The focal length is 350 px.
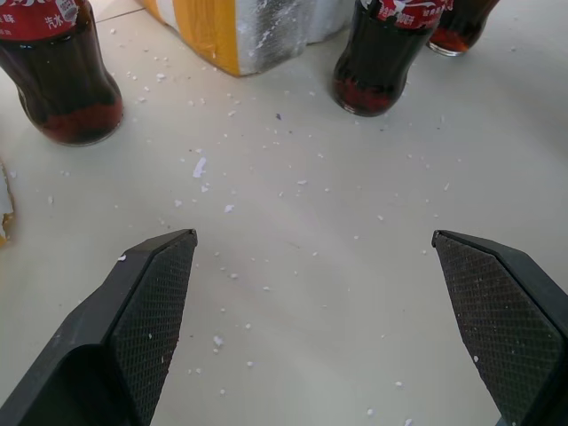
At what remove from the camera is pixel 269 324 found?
0.20 metres

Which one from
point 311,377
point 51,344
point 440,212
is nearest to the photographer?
point 51,344

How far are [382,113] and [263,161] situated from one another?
0.11 m

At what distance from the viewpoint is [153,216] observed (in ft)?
0.71

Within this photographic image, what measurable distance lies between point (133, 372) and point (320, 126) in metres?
0.24

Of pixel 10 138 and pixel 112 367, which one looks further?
pixel 10 138

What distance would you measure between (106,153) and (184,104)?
2.69 inches

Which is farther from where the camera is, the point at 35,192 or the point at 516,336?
the point at 35,192

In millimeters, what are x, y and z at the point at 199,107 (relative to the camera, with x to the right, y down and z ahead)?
(-65, -82, 267)

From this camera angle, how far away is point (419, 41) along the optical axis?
0.743ft

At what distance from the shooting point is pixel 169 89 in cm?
27.3

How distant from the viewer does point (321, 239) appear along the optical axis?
0.739ft

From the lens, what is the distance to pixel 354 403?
0.598 feet

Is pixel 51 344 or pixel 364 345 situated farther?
pixel 364 345

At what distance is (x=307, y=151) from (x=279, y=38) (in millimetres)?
93

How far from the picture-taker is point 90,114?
0.23 m

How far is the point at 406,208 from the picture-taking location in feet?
0.81

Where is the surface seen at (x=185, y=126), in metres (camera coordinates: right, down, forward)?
(-0.073, -0.065, 0.257)

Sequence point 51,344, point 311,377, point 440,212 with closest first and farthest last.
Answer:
point 51,344 → point 311,377 → point 440,212

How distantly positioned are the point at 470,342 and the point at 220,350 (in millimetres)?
134

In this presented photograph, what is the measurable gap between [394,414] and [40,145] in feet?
0.90

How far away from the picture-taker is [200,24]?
0.25 m

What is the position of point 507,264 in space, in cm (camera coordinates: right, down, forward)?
(4.7, 1.1, 7.3)
